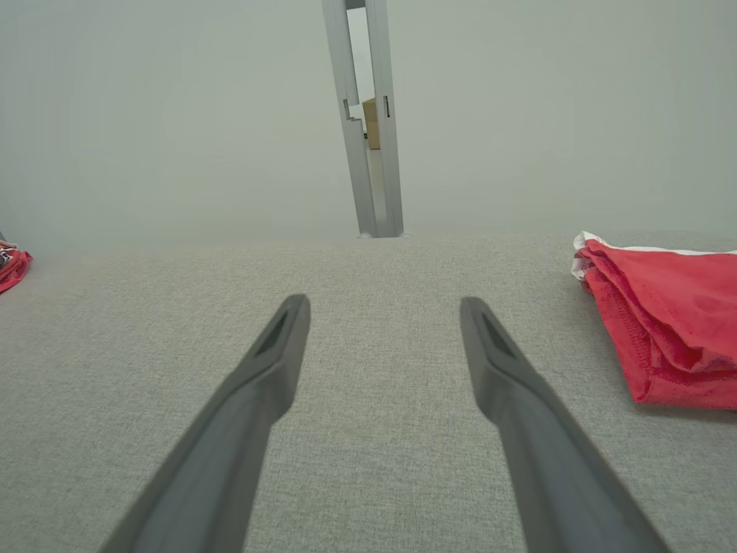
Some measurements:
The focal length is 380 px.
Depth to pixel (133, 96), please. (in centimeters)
73.1 cm

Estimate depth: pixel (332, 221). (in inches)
31.8 in

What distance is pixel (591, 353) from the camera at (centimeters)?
26.3 cm

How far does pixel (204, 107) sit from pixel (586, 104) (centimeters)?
68.6 cm

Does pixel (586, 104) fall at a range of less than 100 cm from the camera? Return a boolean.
true

